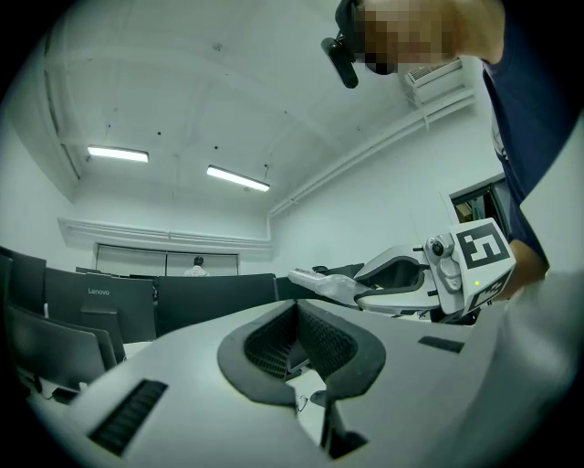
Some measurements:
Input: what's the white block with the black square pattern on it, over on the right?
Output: It's a fiducial marker cube attached to another hand-held gripper.
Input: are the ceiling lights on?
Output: Yes, they're lit.
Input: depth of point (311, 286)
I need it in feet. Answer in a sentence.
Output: I'd estimate 0.6 ft.
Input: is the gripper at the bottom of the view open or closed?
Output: It's open, with a gap between its two fingers.
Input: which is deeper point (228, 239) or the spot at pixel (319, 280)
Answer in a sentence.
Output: It would be point (228, 239).
